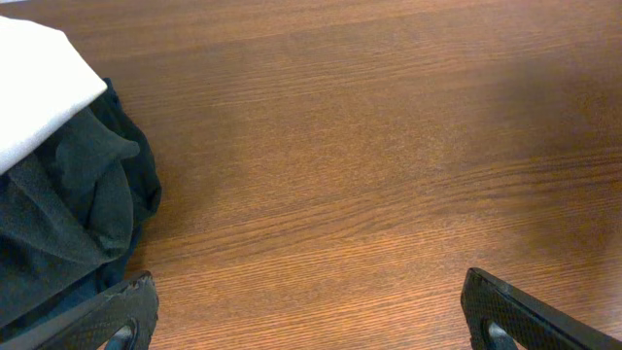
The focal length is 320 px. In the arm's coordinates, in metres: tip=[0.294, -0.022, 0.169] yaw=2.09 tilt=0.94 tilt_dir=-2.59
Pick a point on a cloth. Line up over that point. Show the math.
Cloth: at (51, 84)
Spot straight below the gripper: (317, 321)
Offset right in the image ≈ -0.161 m
Offset up in the image ≈ 0.122 m
Image right, in the arm's axes = (cos(yaw), sin(yaw)) = (cos(2.09), sin(2.09)) = (-0.496, 0.868)
Image up, in the arm's axes = (-sin(yaw), cos(yaw)) = (-0.868, -0.496)
Move = offset right × image right + offset up × image up = -0.161 × (-0.496, 0.868) + 0.122 × (-0.868, -0.496) = (-0.026, -0.200) m
Target = tip + move = (0.294, -0.022) + (-0.026, -0.200) = (0.268, -0.222) m
Distance to move = √((-0.026)² + (-0.200)²) = 0.202 m
Lined up already (within 0.02 m)? 0.202 ≥ 0.02, so no
